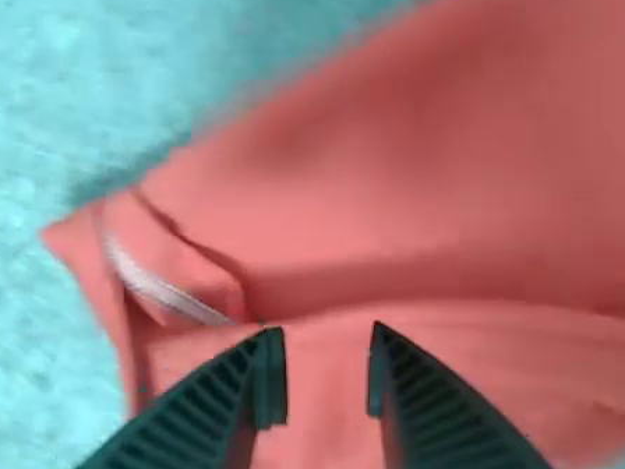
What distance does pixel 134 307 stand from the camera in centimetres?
17.6

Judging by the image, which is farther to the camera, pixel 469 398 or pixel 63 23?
pixel 63 23

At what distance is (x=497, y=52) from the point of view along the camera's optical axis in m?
0.152

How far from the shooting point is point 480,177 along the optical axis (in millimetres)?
159

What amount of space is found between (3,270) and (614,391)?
17.2cm

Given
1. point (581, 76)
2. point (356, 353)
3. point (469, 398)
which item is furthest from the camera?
point (356, 353)

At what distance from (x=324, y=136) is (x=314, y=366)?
0.062 meters

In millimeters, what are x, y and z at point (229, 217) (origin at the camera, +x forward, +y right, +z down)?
(169, -22, -5)

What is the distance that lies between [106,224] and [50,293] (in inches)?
1.13

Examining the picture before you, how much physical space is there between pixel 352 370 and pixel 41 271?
0.302ft

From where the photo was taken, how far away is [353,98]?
0.520 feet

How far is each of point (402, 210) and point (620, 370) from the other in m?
0.072

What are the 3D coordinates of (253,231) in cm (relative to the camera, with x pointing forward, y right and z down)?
(16.9, -1.6, -0.1)

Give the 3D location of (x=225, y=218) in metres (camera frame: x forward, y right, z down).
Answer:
(0.170, -0.023, -0.004)

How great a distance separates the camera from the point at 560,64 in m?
0.151

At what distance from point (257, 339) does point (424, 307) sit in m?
0.061

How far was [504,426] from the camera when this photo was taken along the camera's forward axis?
0.313ft

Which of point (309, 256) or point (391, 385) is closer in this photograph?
point (391, 385)

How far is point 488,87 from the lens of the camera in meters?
0.154

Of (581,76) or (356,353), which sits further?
(356,353)

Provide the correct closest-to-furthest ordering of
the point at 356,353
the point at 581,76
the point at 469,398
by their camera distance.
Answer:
the point at 469,398, the point at 581,76, the point at 356,353

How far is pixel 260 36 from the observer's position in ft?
0.521

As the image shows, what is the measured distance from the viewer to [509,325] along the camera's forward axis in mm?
166
